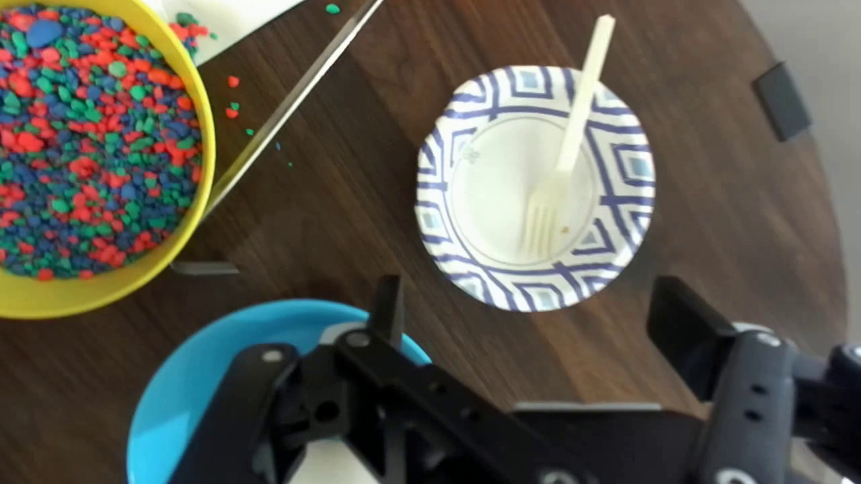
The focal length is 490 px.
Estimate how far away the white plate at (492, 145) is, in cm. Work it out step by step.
Real size ≈ 15.2 cm
Edge pixels: (418, 182), (654, 195)
Apparent size = √((654 − 418)² + (195 − 182)²) = 236 px
Distance = focal length × real size ÷ apparent size = 490 × 15.2 ÷ 236 = 31.6 cm
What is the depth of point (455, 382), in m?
0.09
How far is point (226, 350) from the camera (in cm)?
29.0
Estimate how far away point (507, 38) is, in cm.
32.6
